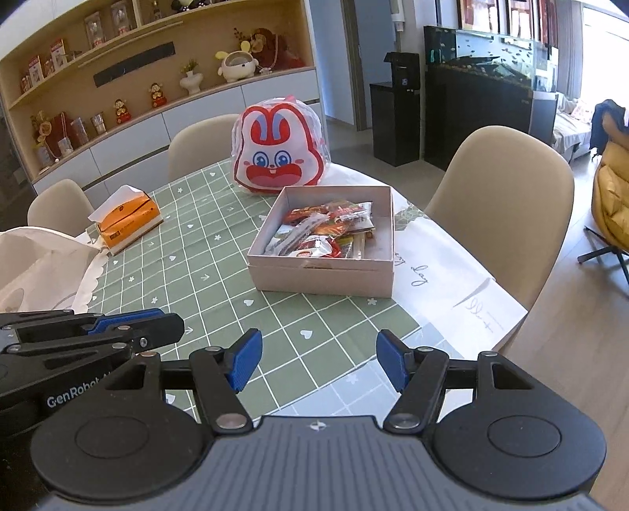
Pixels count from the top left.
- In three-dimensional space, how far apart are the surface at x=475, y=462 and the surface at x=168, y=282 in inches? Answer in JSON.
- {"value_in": 20.5}
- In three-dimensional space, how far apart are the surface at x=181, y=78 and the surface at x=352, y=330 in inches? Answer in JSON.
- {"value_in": 65.2}
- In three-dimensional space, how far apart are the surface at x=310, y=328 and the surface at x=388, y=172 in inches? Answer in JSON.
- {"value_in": 86.4}
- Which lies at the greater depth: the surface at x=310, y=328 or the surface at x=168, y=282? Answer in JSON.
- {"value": "surface at x=168, y=282"}
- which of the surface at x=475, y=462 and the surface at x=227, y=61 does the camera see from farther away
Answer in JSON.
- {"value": "surface at x=227, y=61"}
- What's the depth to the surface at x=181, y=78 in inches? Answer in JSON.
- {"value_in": 49.9}
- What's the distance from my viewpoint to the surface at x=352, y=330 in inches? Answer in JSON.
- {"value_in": 14.2}
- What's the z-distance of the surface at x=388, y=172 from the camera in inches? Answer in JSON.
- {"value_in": 90.6}
